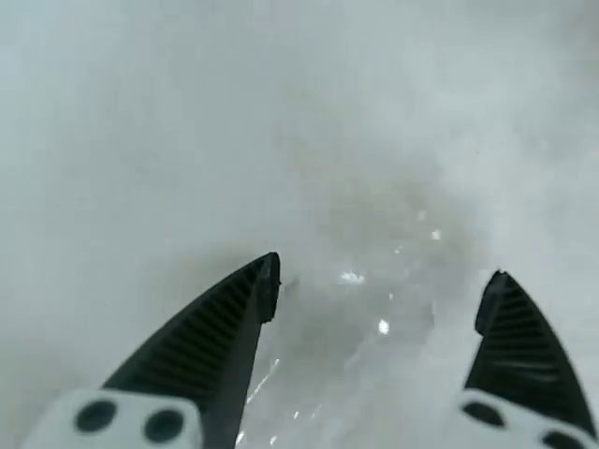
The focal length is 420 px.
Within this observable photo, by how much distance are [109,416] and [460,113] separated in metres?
0.116

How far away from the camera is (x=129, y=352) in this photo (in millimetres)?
166

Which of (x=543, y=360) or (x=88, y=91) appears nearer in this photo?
(x=543, y=360)

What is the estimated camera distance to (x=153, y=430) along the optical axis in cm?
7.1

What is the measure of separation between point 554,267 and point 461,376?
4.7 centimetres

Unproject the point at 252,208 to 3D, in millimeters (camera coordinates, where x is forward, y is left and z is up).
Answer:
(144, 19, 6)

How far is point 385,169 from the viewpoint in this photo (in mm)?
133

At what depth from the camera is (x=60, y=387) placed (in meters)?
0.177

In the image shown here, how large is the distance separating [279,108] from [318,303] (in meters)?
0.067

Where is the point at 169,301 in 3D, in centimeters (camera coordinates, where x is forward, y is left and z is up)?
(15.8, 5.2, -2.9)

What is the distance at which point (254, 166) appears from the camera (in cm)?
14.1

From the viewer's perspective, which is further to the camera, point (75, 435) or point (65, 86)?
point (65, 86)

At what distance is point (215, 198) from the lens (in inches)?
5.74

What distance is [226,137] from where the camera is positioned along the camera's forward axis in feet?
0.461

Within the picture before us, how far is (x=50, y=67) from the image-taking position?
0.147 m

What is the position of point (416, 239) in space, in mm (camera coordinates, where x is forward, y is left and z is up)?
(136, -34, -5)

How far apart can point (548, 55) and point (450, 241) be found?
59mm

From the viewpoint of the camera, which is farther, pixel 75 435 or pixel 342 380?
pixel 342 380

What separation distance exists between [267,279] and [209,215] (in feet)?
0.124

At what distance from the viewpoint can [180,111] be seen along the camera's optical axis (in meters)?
0.142

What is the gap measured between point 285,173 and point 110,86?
6.7 cm
